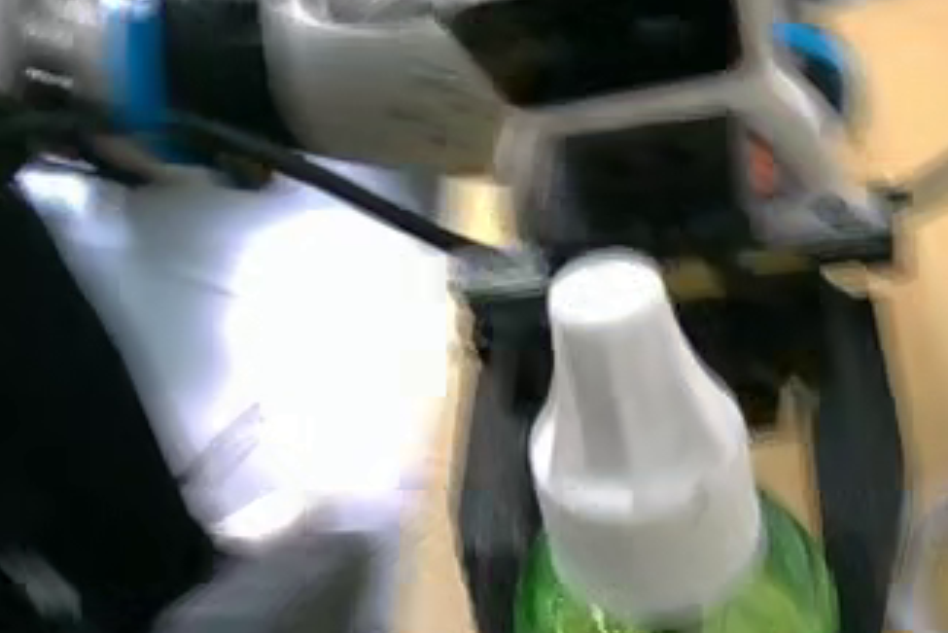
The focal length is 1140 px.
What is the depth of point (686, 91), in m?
0.17
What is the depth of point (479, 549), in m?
0.18
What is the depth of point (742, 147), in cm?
18.8
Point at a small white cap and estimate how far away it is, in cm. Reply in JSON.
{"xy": [640, 436], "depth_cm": 11.1}
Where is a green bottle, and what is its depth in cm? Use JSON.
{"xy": [654, 590], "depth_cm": 12.4}
